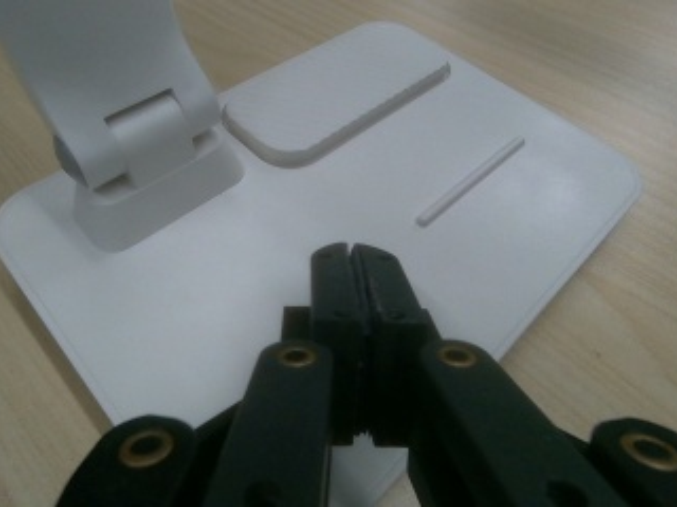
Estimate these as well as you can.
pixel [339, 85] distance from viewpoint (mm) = 160
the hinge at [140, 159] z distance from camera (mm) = 109
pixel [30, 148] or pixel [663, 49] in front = pixel [30, 148]
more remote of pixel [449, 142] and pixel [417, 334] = pixel [449, 142]
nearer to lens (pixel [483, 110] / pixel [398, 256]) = pixel [398, 256]
